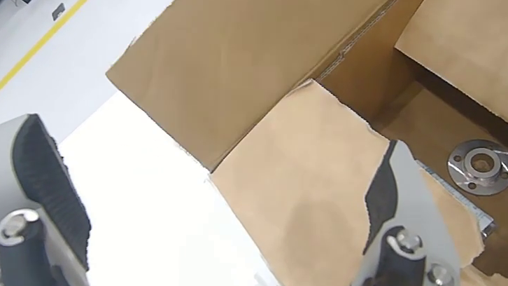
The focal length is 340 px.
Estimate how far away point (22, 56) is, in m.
2.285
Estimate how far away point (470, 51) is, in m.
0.261
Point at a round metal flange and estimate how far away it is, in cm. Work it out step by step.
Location: (480, 165)
Edge pixels: (481, 139), (481, 196)
Apparent span = 196 - 139 = 57 px
Actual span ~ 5.5 cm
Distance = focal length * actual span / apparent span = 340 * 5.5 / 57 = 32.8 cm
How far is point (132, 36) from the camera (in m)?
1.752
